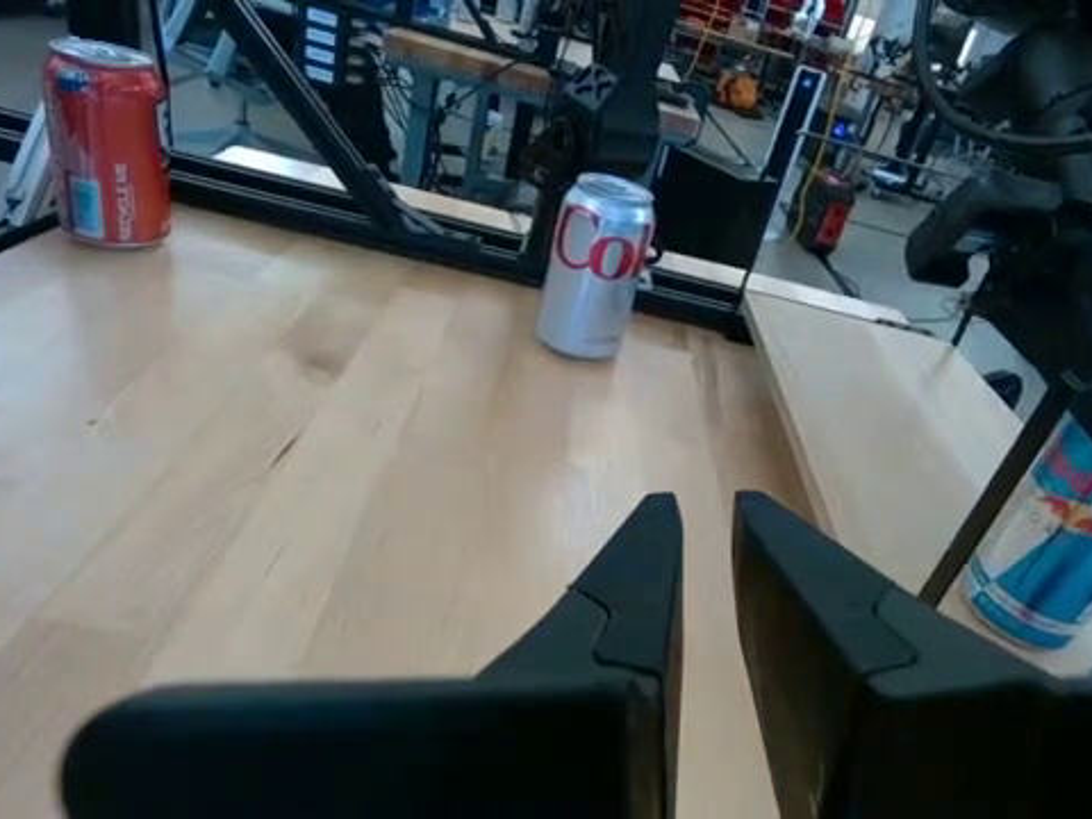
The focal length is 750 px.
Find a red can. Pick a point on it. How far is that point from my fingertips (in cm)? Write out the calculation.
Where the fingertips would meet: at (696, 533), depth ≈ 10.9 cm
Red can: at (103, 78), depth ≈ 45.4 cm
Forward = object depth - fingertip depth = 45.4 - 10.9 = 34.5 cm
Right of the fingertips ≈ -33.2 cm
Down from the fingertips ≈ -22.1 cm
Straight-line distance = √(forward² + right² + down²) = √(34.5² + (-33.2)² + (-22.1)²) = 52.7 cm
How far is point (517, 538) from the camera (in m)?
0.36
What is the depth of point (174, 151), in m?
0.65
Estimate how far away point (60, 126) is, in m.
0.46
